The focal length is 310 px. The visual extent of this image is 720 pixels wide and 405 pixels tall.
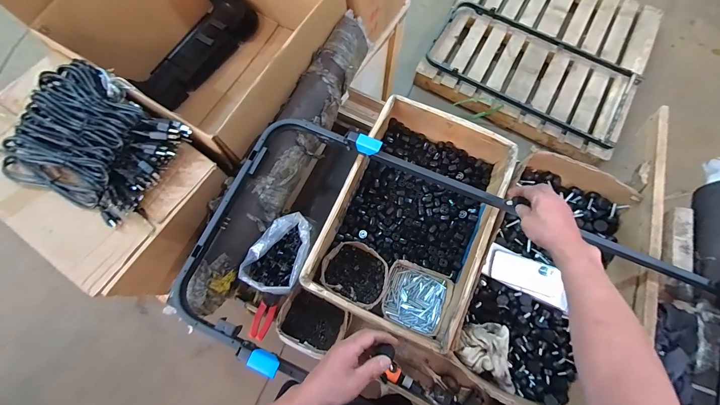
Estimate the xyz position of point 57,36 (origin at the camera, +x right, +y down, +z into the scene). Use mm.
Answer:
(-754, -413, 760)

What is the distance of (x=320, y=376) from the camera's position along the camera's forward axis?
0.47 m

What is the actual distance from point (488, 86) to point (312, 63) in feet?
3.96

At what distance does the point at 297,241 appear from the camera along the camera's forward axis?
0.72 metres

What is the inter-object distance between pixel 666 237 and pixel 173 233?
1.15 m

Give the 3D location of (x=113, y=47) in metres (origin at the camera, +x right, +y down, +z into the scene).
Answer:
(-0.726, -0.456, 0.899)

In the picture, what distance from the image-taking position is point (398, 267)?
0.79 metres

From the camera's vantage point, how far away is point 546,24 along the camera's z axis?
5.764 ft

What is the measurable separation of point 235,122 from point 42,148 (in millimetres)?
446

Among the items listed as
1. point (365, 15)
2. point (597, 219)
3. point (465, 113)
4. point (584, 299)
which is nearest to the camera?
point (584, 299)

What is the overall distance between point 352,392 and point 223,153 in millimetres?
561

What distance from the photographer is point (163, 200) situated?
65.8 centimetres

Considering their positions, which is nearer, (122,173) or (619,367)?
(619,367)

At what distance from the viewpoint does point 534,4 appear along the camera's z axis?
5.917ft

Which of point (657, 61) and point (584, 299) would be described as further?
point (657, 61)

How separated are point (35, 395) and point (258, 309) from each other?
1558 mm

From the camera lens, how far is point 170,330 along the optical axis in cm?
152.6

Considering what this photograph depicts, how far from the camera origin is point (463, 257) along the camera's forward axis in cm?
77.7

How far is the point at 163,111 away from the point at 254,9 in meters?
0.57

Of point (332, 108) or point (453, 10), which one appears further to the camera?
point (453, 10)

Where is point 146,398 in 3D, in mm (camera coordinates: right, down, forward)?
(-1046, 958, 1495)

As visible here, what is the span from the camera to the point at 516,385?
702 mm

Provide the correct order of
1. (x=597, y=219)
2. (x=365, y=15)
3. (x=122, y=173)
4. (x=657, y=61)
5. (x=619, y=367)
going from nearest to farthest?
(x=619, y=367) → (x=122, y=173) → (x=597, y=219) → (x=365, y=15) → (x=657, y=61)
